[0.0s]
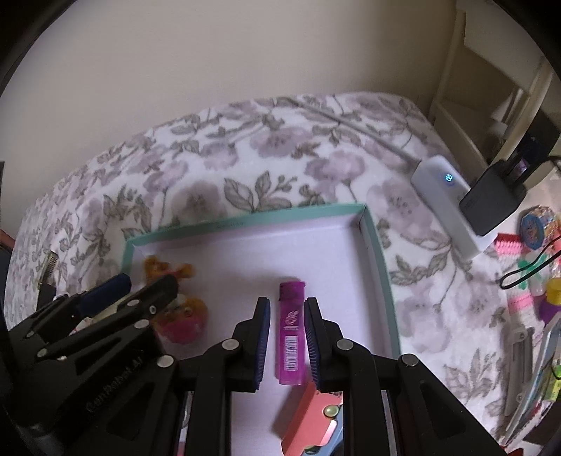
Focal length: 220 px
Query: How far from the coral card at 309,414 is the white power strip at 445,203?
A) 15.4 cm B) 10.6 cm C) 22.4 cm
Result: C)
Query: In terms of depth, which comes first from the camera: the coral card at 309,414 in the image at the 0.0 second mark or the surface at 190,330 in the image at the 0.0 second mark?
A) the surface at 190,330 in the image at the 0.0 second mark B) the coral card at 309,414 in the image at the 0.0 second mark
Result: B)
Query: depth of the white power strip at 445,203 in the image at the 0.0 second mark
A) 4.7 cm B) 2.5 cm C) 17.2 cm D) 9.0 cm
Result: C)
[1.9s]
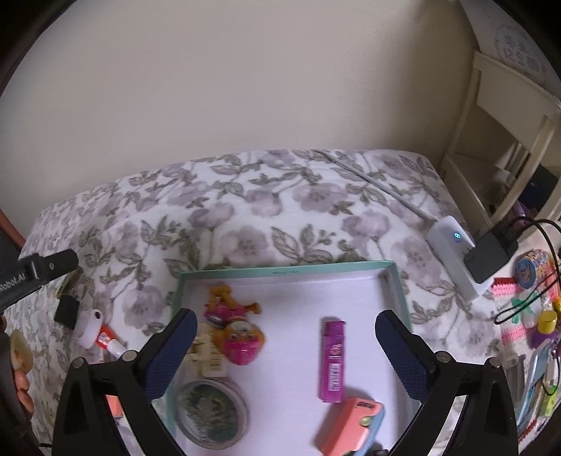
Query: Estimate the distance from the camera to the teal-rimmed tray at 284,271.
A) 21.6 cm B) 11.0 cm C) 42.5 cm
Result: A)
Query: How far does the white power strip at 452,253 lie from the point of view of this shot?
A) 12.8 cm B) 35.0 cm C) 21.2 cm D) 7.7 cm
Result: C)
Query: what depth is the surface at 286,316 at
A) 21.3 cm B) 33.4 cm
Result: A)
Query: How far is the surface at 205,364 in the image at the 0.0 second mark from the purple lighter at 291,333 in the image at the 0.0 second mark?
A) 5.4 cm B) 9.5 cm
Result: B)
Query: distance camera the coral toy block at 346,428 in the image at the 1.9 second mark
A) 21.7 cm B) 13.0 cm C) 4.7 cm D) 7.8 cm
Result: B)
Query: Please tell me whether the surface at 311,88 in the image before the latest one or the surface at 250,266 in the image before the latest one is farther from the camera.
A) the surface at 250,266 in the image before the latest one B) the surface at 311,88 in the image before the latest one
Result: B)
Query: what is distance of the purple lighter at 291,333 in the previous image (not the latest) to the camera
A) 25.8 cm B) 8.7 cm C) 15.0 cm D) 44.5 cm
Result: C)
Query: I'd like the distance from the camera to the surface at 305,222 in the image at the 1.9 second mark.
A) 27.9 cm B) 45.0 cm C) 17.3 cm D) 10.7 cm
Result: A)
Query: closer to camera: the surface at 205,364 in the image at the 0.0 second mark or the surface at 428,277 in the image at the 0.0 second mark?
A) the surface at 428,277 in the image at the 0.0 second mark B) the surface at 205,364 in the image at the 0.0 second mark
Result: B)
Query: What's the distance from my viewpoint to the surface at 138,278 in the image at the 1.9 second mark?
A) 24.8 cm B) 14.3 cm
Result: A)
